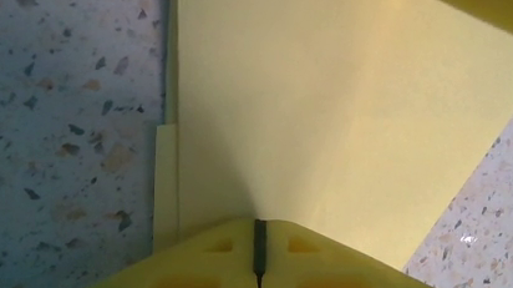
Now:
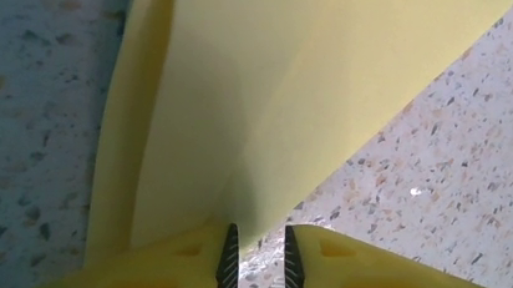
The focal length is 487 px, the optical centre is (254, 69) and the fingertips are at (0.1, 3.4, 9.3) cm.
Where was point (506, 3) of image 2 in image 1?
[504, 118]
